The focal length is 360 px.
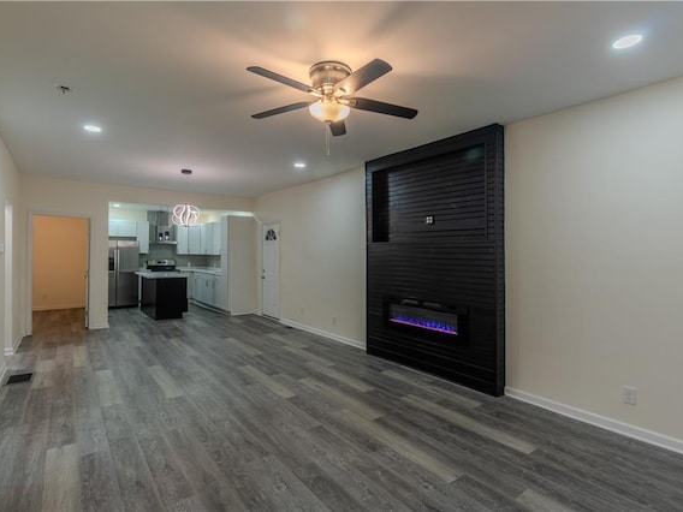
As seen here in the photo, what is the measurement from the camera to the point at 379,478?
90.5 inches

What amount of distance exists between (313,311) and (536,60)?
4.97m

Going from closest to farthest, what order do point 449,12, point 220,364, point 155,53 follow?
1. point 449,12
2. point 155,53
3. point 220,364

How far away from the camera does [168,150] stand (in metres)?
4.47

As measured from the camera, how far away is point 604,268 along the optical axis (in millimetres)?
3023

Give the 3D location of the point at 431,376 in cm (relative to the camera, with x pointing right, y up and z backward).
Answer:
(103, -140, -416)

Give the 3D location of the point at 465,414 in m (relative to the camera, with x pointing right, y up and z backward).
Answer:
(1.10, -1.40, -3.20)

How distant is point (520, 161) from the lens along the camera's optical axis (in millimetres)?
3585

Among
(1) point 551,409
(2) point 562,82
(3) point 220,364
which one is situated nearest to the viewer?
(2) point 562,82

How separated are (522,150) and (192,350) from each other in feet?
16.2

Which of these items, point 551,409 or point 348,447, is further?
point 551,409

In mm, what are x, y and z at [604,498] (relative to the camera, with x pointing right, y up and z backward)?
(1550, -1430, -2128)

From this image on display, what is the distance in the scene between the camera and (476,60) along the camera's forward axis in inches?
95.9

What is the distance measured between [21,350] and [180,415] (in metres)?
3.79

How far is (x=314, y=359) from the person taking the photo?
4.81 meters

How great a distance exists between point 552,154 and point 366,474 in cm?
315

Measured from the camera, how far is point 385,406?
3.35 meters

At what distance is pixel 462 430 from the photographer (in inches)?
114

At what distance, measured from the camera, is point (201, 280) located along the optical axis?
9.48 meters

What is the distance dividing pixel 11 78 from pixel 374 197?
3.80 metres

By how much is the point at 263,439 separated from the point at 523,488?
1809 mm

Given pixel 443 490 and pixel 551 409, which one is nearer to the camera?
pixel 443 490

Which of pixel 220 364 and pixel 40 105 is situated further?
pixel 220 364
